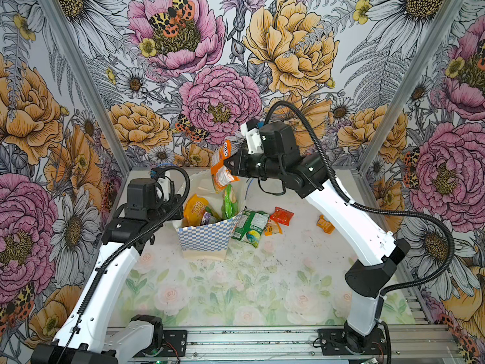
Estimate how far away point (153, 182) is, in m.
0.563
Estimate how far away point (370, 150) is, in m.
1.174
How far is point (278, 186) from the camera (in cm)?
116.8
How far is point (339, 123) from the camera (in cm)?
108.8
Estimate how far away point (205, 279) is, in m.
0.879
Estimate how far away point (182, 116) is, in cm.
104.2
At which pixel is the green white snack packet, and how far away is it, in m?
(249, 226), 0.985 m
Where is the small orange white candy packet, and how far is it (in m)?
(272, 227), 0.991 m
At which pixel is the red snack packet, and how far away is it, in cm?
(282, 216), 101.2 cm
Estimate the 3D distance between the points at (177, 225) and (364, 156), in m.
0.989
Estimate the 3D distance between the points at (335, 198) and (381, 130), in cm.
80.3
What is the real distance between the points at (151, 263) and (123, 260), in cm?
49.5
